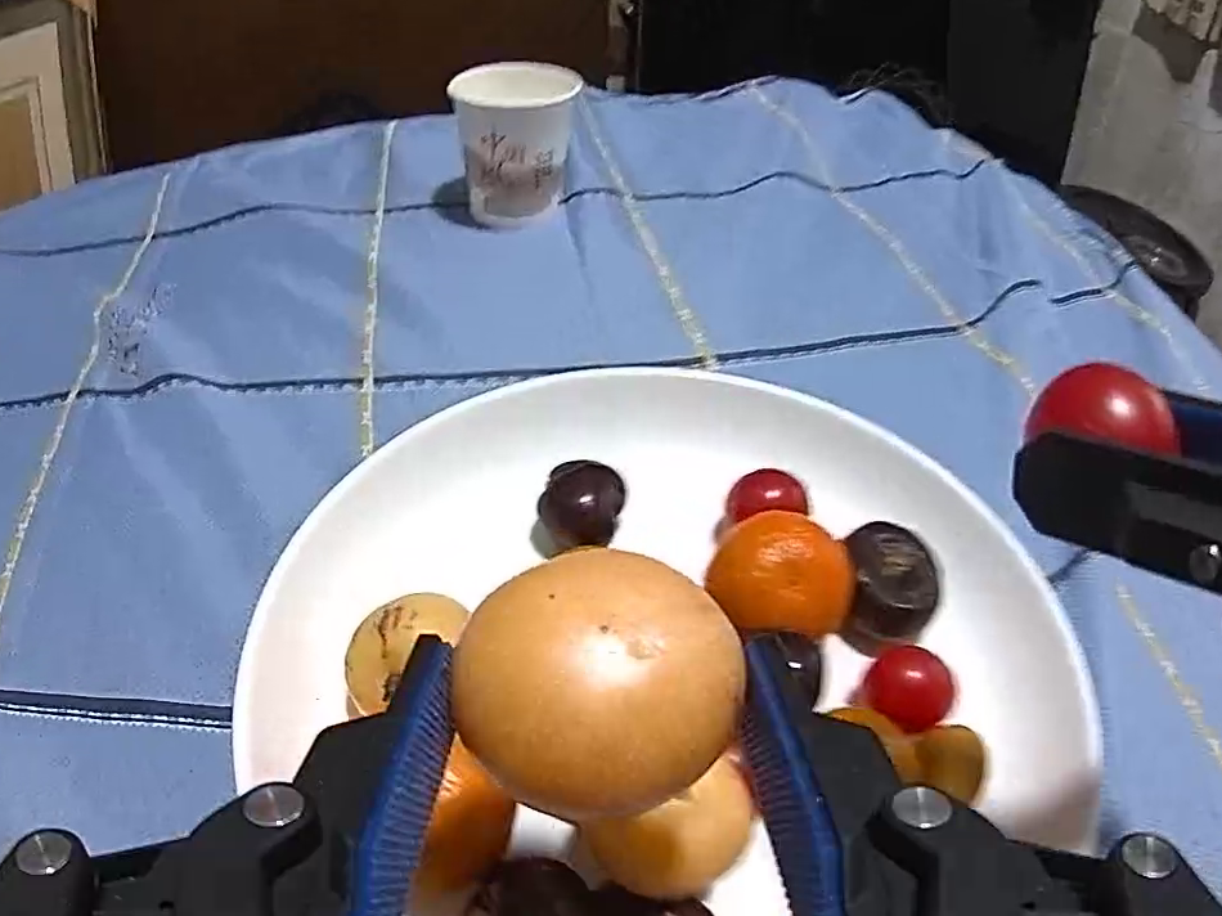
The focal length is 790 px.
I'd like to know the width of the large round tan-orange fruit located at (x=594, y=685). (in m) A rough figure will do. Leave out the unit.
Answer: 0.04
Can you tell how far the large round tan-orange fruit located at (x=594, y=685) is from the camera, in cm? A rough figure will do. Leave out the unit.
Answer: 10
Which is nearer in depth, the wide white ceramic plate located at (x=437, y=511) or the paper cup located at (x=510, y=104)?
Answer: wide white ceramic plate
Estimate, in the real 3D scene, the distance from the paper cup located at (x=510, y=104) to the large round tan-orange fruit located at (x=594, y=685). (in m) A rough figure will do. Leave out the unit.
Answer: 0.36
